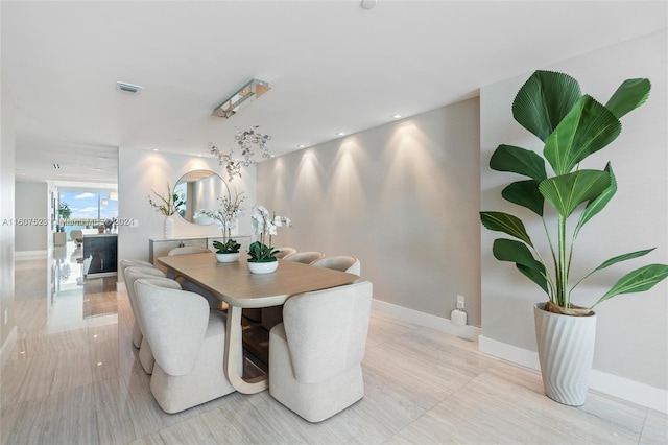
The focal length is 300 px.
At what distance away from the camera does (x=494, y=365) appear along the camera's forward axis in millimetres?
2545

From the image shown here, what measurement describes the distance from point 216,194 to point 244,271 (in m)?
3.93

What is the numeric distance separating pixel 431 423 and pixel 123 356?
8.55ft

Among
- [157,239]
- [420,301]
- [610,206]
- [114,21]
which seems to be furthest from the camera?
[157,239]

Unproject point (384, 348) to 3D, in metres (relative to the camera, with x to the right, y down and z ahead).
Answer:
(0.49, 1.21, 2.87)

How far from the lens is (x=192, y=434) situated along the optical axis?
5.58 ft

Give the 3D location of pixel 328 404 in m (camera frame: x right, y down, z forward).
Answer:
(-0.04, 1.12, 1.83)

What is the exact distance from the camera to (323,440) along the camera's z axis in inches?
65.1

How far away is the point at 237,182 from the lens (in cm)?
626

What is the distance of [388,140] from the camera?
3.84 meters

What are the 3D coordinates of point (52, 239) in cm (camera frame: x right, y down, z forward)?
(-1066, 65, 1133)

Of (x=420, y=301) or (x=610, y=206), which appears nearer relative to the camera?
(x=610, y=206)

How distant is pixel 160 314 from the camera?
1.72 meters

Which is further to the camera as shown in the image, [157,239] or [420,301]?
[157,239]

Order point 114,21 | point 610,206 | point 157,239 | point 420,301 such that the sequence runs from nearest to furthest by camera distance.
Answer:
point 114,21 → point 610,206 → point 420,301 → point 157,239

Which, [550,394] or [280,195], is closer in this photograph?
[550,394]

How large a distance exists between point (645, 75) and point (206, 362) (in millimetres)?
3504

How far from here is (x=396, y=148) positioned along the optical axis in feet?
12.3

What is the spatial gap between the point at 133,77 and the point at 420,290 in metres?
3.50

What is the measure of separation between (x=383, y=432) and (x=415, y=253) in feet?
6.92

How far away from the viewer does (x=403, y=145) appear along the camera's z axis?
3.66 meters

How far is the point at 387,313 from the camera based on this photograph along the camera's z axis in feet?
12.6

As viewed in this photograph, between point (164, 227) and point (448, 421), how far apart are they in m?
5.30
